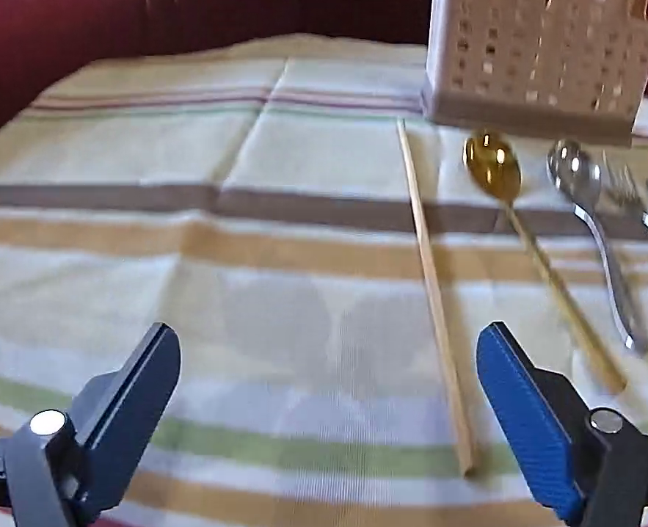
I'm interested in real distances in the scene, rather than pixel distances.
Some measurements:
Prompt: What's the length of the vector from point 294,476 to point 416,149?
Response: 22.0 cm

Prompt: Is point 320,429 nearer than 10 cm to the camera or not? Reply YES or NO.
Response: NO

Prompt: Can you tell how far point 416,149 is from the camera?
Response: 28.6 cm

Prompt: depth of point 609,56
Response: 25.9 cm

